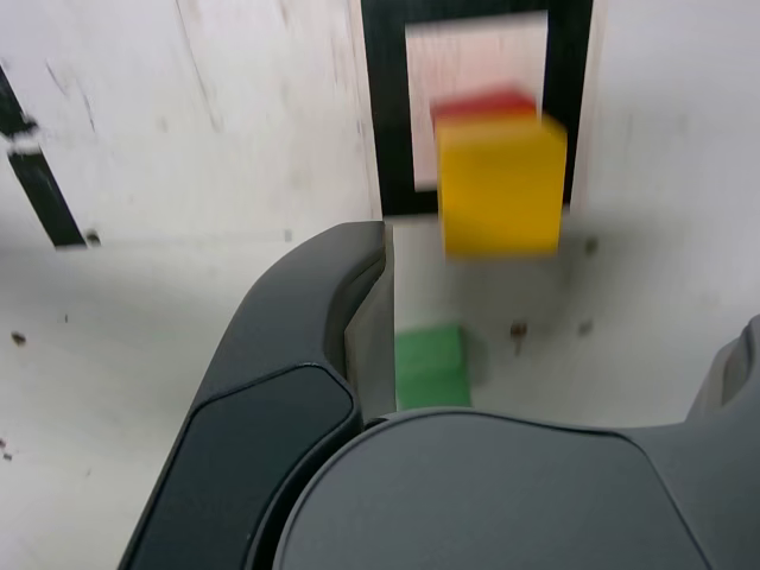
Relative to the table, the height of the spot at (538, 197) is 78 millimeters.
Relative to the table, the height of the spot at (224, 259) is 0 millimeters.
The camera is 227 millimeters above the table.
